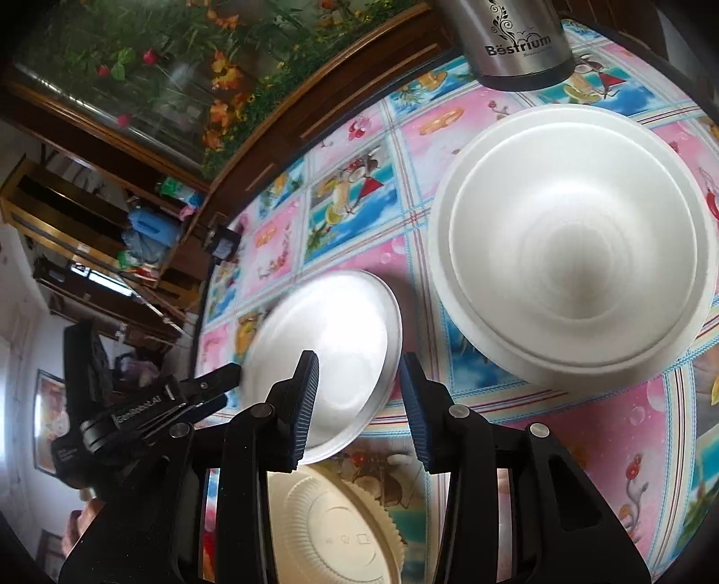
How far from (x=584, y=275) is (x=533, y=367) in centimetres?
7.7

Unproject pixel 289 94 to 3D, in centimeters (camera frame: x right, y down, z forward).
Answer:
(-25.6, -77.9, 85.3)

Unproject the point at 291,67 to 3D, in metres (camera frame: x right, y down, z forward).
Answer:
(-0.244, -0.870, 0.774)

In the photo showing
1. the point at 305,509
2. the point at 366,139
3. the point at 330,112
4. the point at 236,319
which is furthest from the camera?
the point at 330,112

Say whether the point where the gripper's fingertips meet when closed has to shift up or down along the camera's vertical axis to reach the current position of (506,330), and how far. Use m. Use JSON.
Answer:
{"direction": "up", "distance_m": 0.021}

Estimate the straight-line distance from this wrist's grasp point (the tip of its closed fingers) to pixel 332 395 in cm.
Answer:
7.4

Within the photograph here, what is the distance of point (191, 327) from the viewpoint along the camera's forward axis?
6.925 feet

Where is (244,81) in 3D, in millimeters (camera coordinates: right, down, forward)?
(-433, -835, 783)

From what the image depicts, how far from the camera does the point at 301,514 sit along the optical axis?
0.573 feet

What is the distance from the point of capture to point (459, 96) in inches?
8.90

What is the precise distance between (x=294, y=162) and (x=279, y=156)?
2.571ft

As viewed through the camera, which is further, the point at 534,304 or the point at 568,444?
the point at 534,304

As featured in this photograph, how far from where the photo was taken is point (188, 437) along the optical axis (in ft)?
0.204

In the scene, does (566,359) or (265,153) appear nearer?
(566,359)

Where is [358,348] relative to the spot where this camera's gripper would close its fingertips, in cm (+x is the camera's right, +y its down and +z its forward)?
(0.1, 0.2, 6.2)

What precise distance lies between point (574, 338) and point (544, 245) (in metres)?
0.059

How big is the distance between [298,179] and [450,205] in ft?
1.043

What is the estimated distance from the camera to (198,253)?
1381 millimetres

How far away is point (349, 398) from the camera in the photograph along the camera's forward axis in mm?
182

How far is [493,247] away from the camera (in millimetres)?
142

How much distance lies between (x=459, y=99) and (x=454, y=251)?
8.59 inches

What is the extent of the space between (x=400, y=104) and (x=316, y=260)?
0.748 ft

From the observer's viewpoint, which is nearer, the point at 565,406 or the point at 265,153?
the point at 565,406

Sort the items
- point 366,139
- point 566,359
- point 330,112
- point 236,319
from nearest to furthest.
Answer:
point 566,359 < point 366,139 < point 236,319 < point 330,112

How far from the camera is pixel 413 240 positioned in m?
0.206

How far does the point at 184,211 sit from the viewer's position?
125.7cm

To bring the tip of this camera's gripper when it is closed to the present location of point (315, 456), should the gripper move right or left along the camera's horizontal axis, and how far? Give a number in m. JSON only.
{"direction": "left", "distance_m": 0.023}
